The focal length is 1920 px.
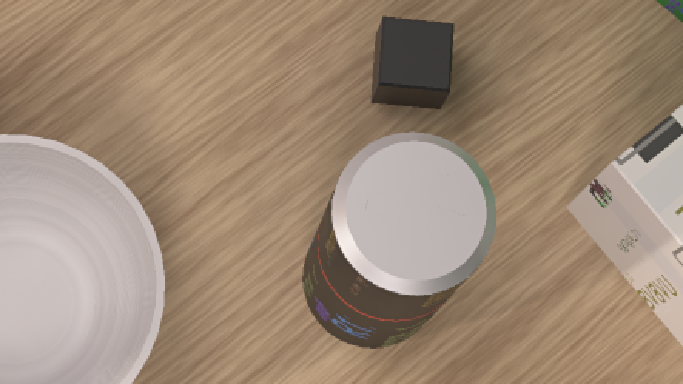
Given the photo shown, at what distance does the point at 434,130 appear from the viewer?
2.470ft

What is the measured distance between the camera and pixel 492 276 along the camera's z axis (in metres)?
0.742

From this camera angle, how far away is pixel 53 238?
0.725 m

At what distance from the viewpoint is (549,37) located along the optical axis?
76.5 centimetres

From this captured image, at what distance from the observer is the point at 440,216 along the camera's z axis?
1.993 ft

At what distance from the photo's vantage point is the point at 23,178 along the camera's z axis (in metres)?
0.714

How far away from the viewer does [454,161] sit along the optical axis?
0.612m
